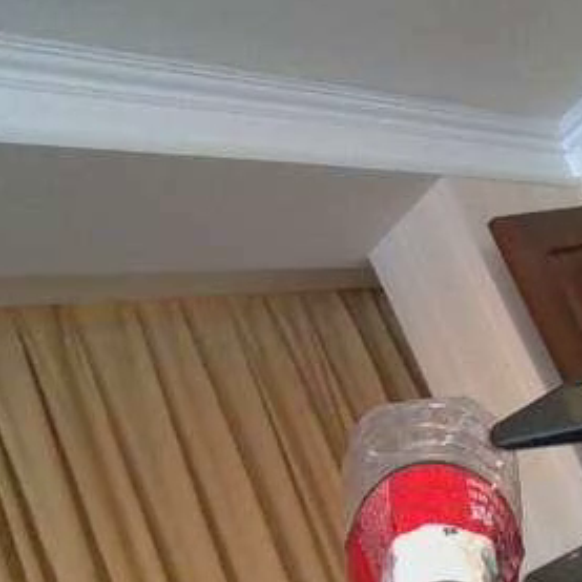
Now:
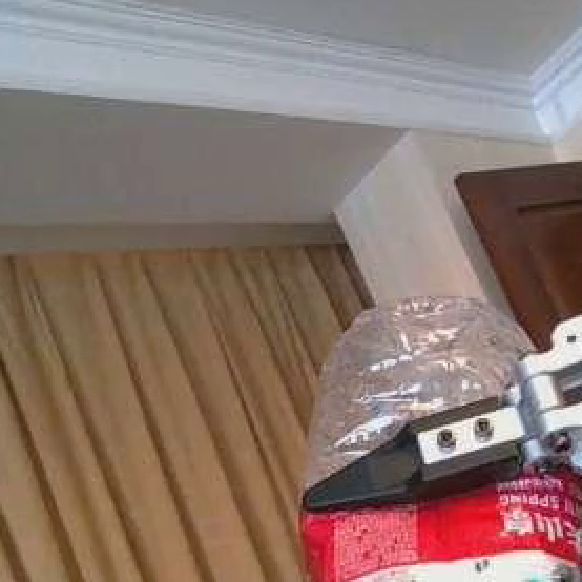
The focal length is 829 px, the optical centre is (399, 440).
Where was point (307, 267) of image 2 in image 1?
[342, 311]
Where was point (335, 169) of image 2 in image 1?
[369, 215]
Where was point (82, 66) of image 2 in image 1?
[129, 123]
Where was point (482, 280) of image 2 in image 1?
[516, 322]
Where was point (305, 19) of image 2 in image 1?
[340, 73]
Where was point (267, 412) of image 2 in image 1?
[304, 454]
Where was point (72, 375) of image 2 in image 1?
[114, 419]
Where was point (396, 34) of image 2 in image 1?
[427, 85]
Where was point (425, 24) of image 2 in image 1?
[456, 74]
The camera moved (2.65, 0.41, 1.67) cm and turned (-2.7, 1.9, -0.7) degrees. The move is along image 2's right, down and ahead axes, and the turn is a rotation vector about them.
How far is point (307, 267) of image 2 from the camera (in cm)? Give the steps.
In image 1: (342, 311)
Lens distortion: small
Without the rotation = (342, 311) rotated by (2.7, -1.9, 0.7) degrees = (316, 269)
Disparity in x = 316 - 307 = 9 px, too small to triangulate
Depth: about 313.8 cm
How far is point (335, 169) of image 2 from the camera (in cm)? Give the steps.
In image 1: (369, 215)
Lens distortion: small
Without the rotation = (369, 215) rotated by (2.7, -1.9, 0.7) degrees = (344, 172)
Disparity in x = 344 - 335 = 9 px, too small to triangulate
Depth: about 248.8 cm
